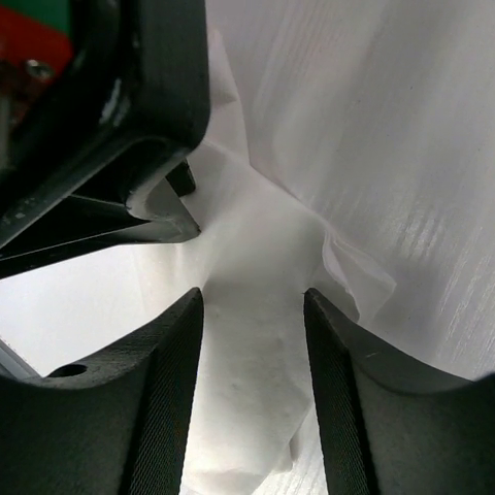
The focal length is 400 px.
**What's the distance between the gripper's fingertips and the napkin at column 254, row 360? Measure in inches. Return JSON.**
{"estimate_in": 1.3}

